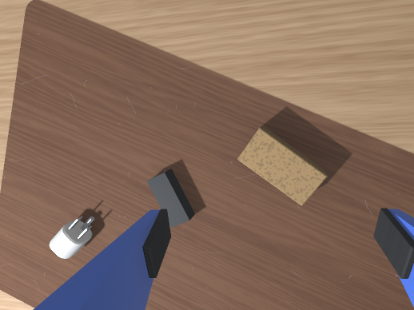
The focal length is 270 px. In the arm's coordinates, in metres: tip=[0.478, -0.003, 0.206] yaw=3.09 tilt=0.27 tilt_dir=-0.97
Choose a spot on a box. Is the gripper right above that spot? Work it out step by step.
Box: at (282, 165)
Going straight down, the gripper lands at: (282, 160)
Offset right in the picture ≈ 0.000 m
Offset up in the picture ≈ -0.004 m
Picture right, in the arm's axes = (cos(yaw), sin(yaw)) = (cos(3.09), sin(3.09)) = (-0.999, 0.052)
Picture up, in the arm's axes = (-sin(yaw), cos(yaw)) = (-0.052, -0.999)
Move = offset right · picture right + offset up · picture up = 0.000 · (-0.999, 0.052) + (-0.004) · (-0.052, -0.999) = (0.000, 0.004) m
Target = tip + move = (0.478, -0.003) + (0.000, 0.004) = (0.478, 0.001) m
Distance to move = √(0.000² + 0.004²) = 0.004 m
Lined up (within 0.02 m)? 0.004 < 0.02, so yes
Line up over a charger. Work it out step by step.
Charger: at (71, 238)
Going straight down, the gripper lands at: (282, 160)
Offset right in the picture ≈ -0.199 m
Offset up in the picture ≈ -0.081 m
Picture right, in the arm's axes = (cos(yaw), sin(yaw)) = (cos(3.09), sin(3.09)) = (-0.999, 0.052)
Picture up, in the arm's axes = (-sin(yaw), cos(yaw)) = (-0.052, -0.999)
Move = offset right · picture right + offset up · picture up = -0.199 · (-0.999, 0.052) + (-0.081) · (-0.052, -0.999) = (0.203, 0.071) m
Target = tip + move = (0.478, -0.003) + (0.203, 0.071) = (0.681, 0.068) m
Distance to move = √(0.203² + 0.071²) = 0.215 m
Lined up before the move (within 0.02 m)? 0.215 ≥ 0.02, so no
